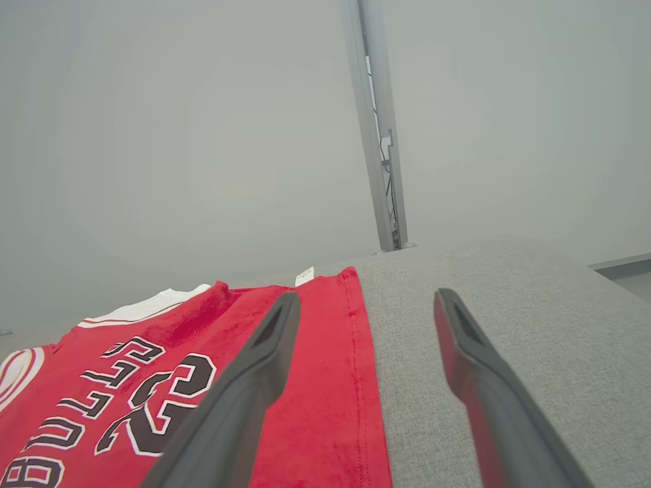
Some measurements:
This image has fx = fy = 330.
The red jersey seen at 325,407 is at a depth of 0.248 m.
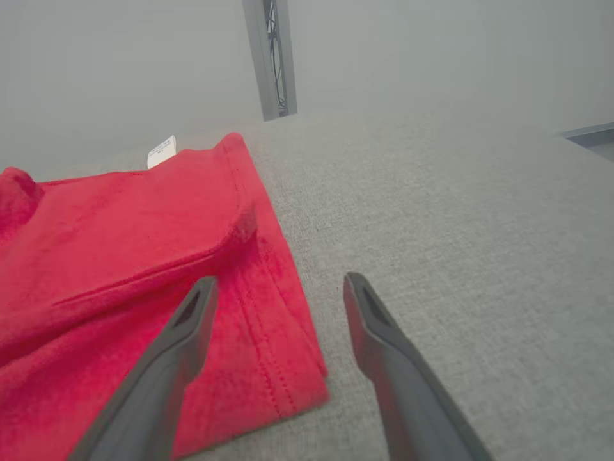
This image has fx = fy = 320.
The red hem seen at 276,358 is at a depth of 0.124 m.
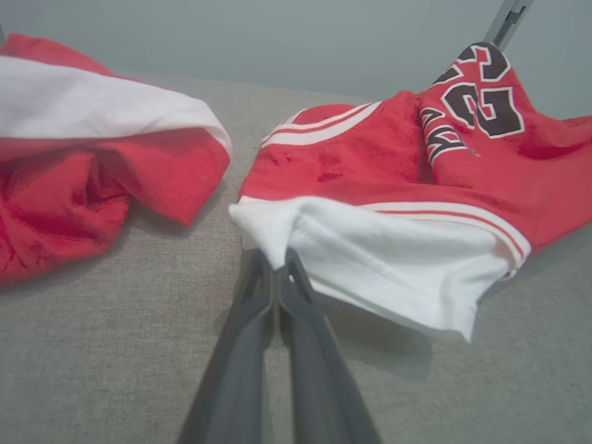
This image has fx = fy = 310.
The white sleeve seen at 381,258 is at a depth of 0.125 m.
